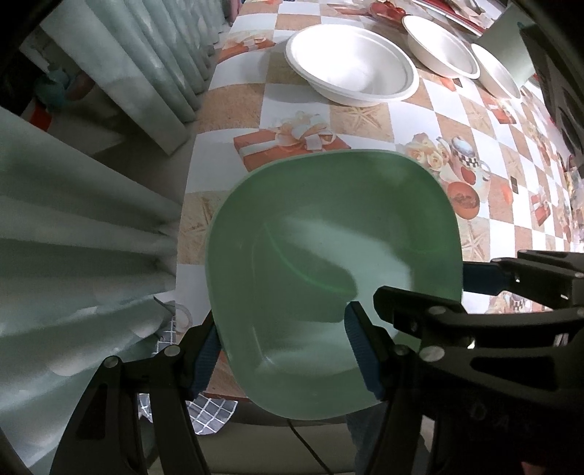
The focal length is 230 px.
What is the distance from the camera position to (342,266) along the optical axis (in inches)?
5.79

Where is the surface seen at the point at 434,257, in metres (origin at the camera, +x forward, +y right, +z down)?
(0.132, 0.102, 0.006)

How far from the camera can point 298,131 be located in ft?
0.613

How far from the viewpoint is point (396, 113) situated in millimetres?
187

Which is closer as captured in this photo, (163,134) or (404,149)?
(404,149)

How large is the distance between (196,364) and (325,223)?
4.28 inches

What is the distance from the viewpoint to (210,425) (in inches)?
20.28

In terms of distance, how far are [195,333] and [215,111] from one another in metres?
0.207

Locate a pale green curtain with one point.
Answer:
(73,256)

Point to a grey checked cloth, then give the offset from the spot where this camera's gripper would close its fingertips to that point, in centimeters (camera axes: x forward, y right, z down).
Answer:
(212, 412), offset (40.4, -23.2, 46.9)

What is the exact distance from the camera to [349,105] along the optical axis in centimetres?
18.8

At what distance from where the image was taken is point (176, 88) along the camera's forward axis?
545 mm

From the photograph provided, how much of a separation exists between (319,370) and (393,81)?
0.954ft

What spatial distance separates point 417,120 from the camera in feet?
0.611

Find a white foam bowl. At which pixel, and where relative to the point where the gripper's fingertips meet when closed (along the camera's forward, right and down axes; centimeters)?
[350,65], offset (6.2, 7.5, -25.3)

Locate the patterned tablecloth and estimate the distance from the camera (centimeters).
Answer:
(365, 123), 18.7 centimeters

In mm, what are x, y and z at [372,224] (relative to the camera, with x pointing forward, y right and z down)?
(141, 56, -17)

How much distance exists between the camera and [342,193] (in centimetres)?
13.1

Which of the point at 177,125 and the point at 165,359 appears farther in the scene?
the point at 177,125

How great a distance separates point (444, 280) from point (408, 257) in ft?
0.105

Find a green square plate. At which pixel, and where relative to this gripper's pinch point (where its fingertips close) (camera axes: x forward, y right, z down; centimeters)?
(328,238), offset (1.3, 2.7, -4.2)

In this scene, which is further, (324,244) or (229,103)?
(229,103)
